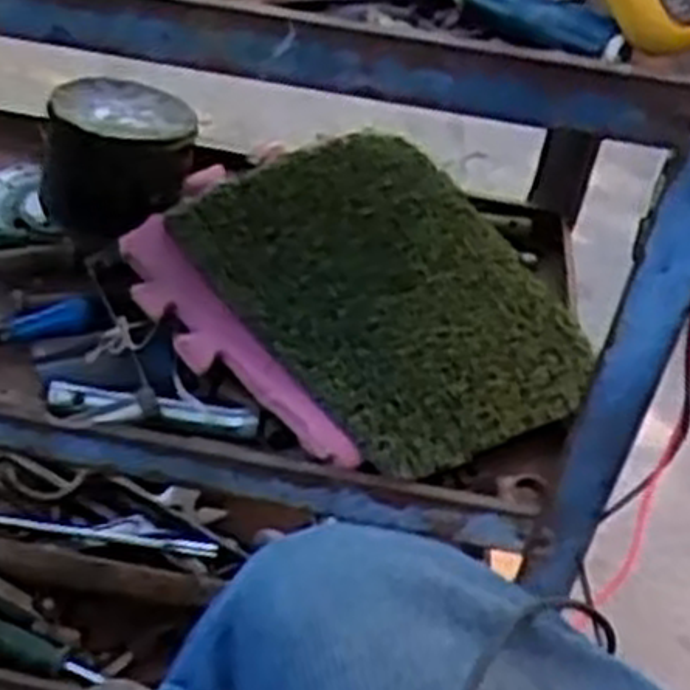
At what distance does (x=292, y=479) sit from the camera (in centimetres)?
76.8

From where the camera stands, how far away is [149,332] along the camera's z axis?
842 millimetres

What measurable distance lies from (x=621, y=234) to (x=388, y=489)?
94.6cm

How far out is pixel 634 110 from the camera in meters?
0.595

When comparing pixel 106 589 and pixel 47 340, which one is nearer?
pixel 47 340

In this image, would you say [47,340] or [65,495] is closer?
[47,340]

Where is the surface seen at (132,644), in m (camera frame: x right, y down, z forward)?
(-0.178, 0.250, 1.002)

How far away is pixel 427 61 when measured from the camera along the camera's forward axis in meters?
0.581

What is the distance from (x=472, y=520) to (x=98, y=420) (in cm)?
24.7

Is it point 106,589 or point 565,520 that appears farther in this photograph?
point 106,589

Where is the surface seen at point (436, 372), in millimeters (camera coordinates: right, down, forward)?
(60, 19, 818)

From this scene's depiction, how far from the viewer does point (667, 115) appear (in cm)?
59.5

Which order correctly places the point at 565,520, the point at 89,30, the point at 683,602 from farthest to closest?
the point at 683,602 → the point at 565,520 → the point at 89,30

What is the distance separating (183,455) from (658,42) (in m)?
0.369

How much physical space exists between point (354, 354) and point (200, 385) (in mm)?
108

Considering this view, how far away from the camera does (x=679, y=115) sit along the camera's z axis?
598 millimetres

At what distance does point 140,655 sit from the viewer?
3.304 feet

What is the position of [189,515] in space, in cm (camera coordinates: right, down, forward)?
(-13.9, 15.3, 107.8)

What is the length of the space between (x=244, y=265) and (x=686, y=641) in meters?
0.639

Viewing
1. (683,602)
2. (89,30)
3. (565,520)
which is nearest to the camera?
(89,30)

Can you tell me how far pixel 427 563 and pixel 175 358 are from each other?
449mm

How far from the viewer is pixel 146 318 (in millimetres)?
852

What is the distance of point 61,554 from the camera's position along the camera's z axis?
1.017m
